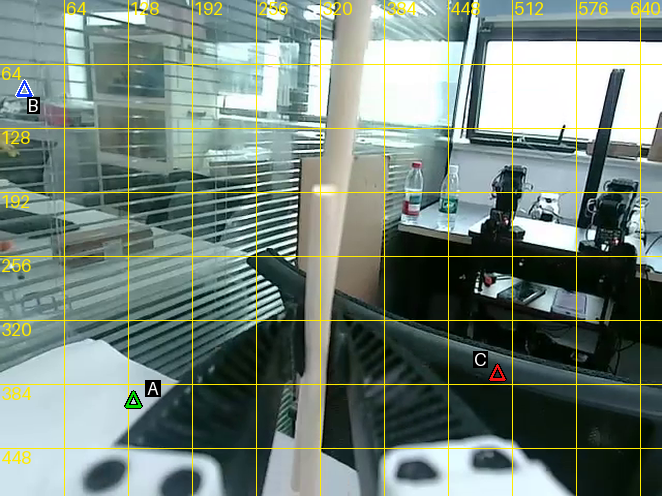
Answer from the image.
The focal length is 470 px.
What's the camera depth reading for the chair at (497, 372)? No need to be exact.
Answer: Estimated at 17 inches.
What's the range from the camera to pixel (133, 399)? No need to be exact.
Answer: 24 inches or so.
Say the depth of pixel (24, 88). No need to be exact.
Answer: Around 24 inches.
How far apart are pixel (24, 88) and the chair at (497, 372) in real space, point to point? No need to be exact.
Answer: My estimate is 26 inches.
